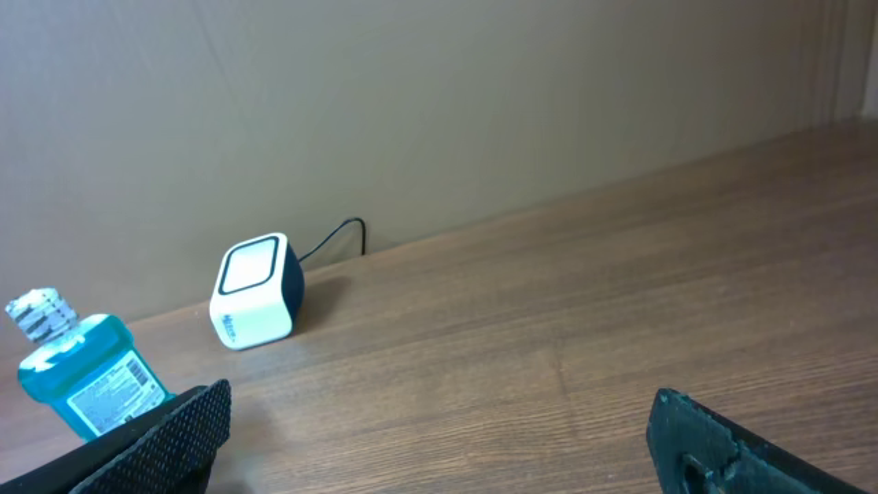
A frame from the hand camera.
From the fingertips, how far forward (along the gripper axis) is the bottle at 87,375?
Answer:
approximately 198 millimeters
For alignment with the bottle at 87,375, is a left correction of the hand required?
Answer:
yes
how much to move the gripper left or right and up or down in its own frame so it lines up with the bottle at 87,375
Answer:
left by 274 millimeters and down by 164 millimeters
